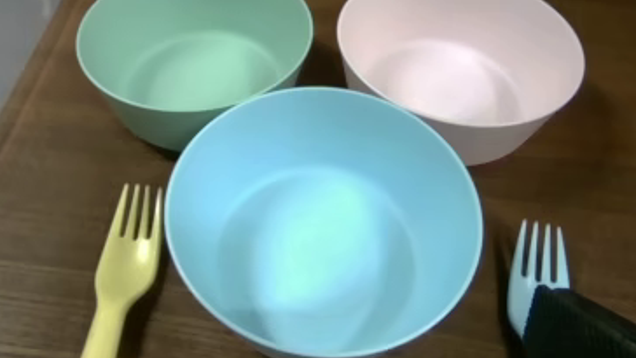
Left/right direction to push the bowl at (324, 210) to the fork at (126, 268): left.
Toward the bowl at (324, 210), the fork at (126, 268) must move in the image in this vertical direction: up.
